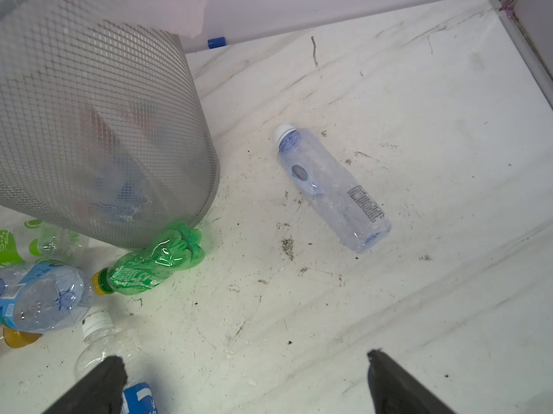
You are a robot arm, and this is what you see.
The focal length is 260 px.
Does the direction the gripper faces take it within 49 mm of the crushed all-green bottle at (x=174, y=252)?
(A) Yes
(B) No
(B)
Distance between end-effector fingertips and the green label at (x=4, y=255)?
(A) 615 mm
(B) 402 mm
(C) 262 mm
(B)
How much reach is still needed along the approach axis to get level with the crushed all-green bottle at (x=174, y=252)?
(A) 42 mm
(B) 179 mm
(C) 87 mm
(B)
